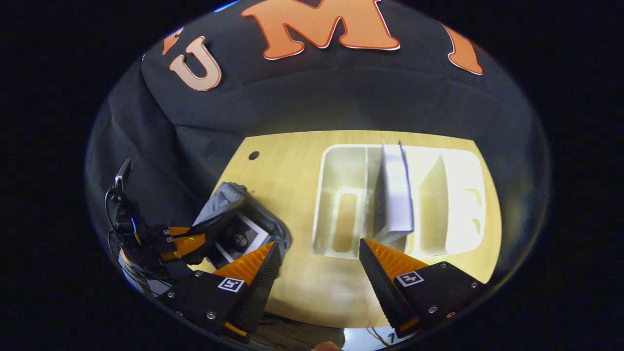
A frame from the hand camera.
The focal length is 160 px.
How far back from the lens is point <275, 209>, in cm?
About 46.7 cm
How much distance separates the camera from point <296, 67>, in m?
About 0.335 m
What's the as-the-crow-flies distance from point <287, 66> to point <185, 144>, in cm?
About 81.9 cm
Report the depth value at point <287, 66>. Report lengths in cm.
About 33.1 cm
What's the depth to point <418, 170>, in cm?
About 30.2 cm
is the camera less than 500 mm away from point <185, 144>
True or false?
False
